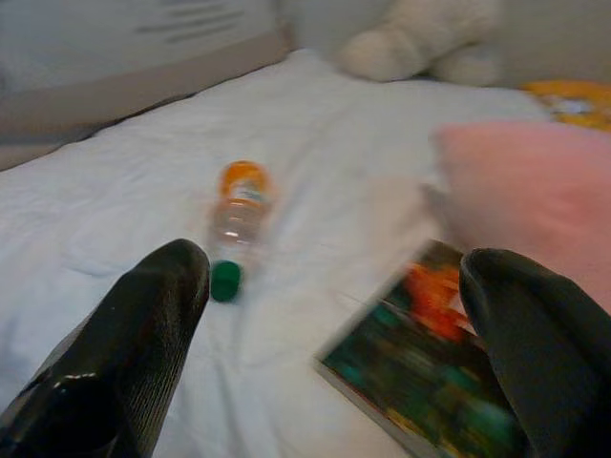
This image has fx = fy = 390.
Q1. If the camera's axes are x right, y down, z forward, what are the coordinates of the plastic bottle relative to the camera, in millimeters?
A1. (-63, -19, 392)

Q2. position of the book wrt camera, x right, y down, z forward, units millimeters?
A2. (78, 102, 291)

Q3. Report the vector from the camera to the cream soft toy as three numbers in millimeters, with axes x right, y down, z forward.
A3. (354, -493, 1003)

